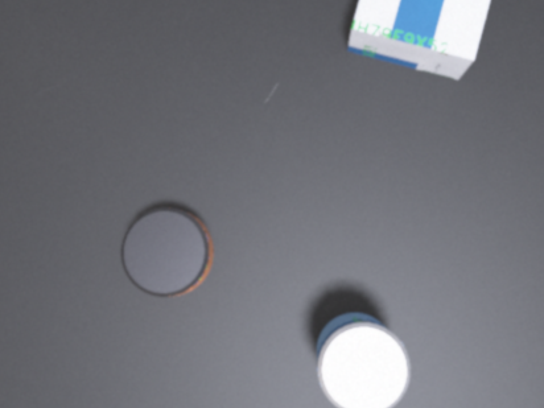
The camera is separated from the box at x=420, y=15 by 58.1 cm.
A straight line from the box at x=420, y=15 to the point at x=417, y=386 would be 34.8 cm long.
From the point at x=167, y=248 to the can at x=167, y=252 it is 0.4 cm.
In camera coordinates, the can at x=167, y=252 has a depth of 60.4 cm.
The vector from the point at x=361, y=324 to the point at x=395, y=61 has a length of 27.2 cm.
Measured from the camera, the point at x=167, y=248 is 60.4 cm away.
